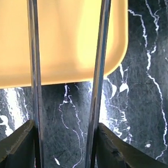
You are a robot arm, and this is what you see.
> What's the depth of the spot at (23,27) in this frame in meters? No need to be exact.
0.20
> What's the depth to the spot at (13,78) in meters? No need to be exact.
0.21
> The spot at (3,2) or the spot at (85,128): which one is nearer the camera?
spot at (3,2)
> How much distance lies between the spot at (13,78) and the spot at (135,78), point to point in meters? No need to be exact.
0.12
